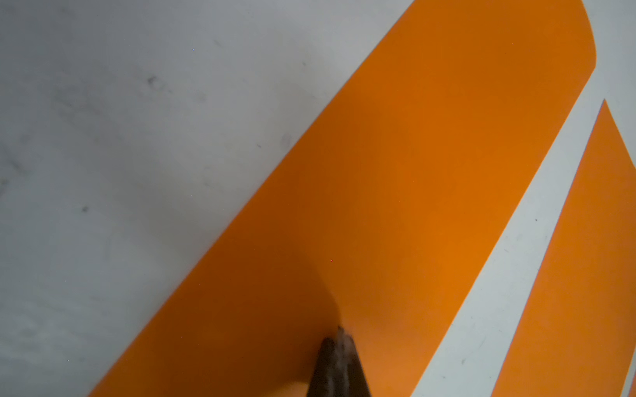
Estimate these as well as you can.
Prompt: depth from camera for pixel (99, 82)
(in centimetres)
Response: ~6.6 centimetres

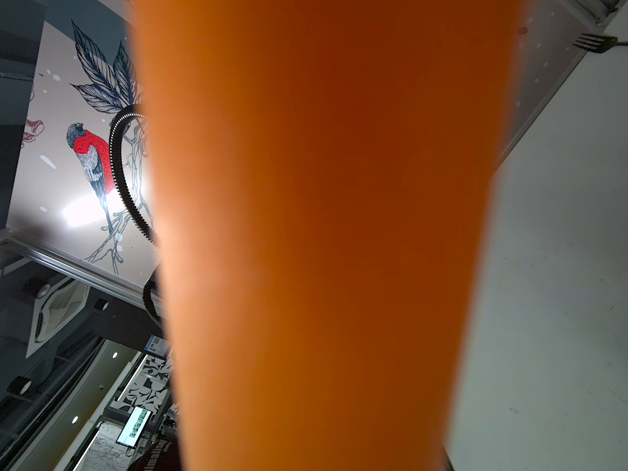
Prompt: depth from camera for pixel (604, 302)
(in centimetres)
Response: ~33.5 centimetres

